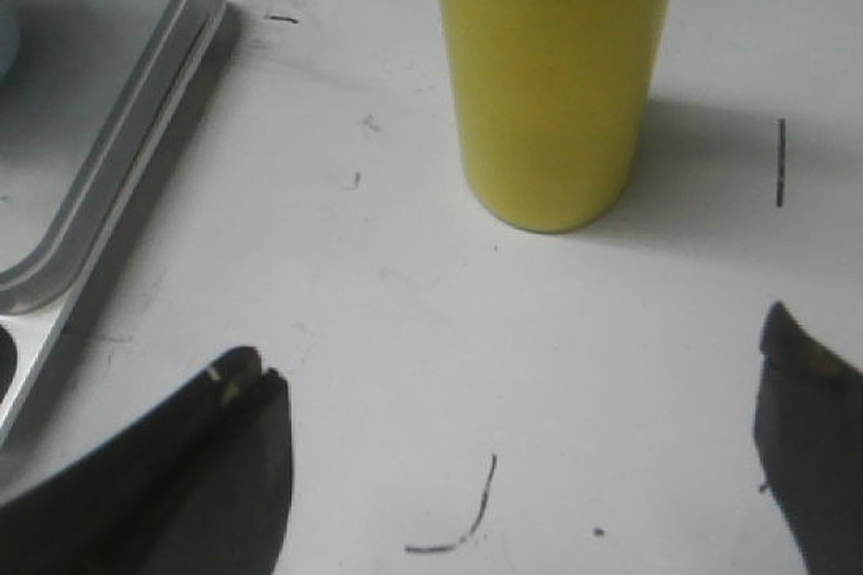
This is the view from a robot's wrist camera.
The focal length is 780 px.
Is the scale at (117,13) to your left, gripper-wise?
yes
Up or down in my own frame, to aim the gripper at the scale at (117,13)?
up
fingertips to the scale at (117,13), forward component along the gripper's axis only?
roughly 18.8cm
